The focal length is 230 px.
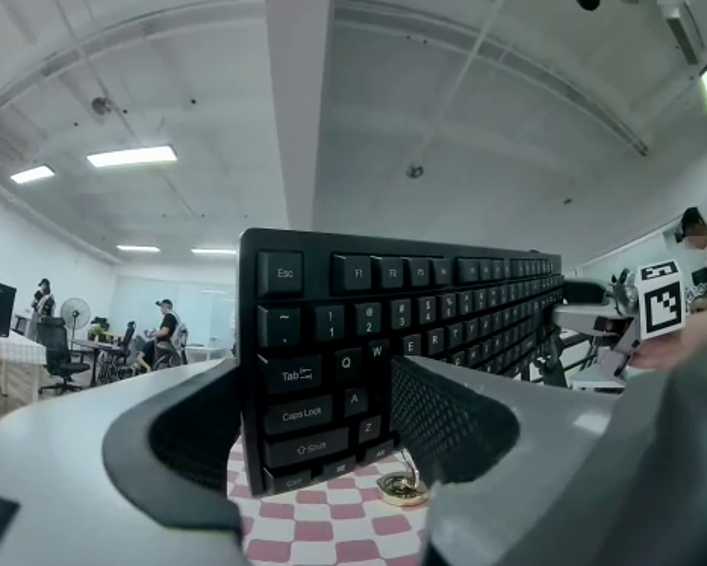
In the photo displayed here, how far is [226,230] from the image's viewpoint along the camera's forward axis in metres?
5.322

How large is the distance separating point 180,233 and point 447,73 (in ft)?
22.481

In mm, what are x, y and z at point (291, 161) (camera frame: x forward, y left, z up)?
(1191, 357, 715)

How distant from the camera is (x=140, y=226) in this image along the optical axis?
448.6 cm

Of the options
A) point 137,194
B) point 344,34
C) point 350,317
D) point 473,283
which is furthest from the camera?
point 137,194

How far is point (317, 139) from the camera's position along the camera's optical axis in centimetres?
107.0

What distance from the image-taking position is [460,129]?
8.002 feet

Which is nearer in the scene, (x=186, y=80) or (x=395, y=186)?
(x=186, y=80)

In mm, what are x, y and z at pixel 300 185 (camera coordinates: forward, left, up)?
(1451, 359, 671)

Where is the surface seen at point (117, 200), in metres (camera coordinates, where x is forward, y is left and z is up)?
(3.254, 5.135, 1.610)

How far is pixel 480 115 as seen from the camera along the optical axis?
2.207m

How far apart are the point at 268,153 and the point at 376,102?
5.683 feet

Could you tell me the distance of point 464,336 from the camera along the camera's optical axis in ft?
0.528

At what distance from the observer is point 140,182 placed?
9.619 feet

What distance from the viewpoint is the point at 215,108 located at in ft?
6.331

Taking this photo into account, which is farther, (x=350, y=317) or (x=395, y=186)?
(x=395, y=186)

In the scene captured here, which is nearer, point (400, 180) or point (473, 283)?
point (473, 283)

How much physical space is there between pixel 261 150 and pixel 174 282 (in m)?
4.623

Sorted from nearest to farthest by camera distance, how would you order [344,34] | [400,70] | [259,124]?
[344,34], [400,70], [259,124]

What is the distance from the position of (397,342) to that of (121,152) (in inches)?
118.02

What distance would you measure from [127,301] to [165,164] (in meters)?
4.458

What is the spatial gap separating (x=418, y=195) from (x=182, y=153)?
13.177 ft

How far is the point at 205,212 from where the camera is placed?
433.6cm
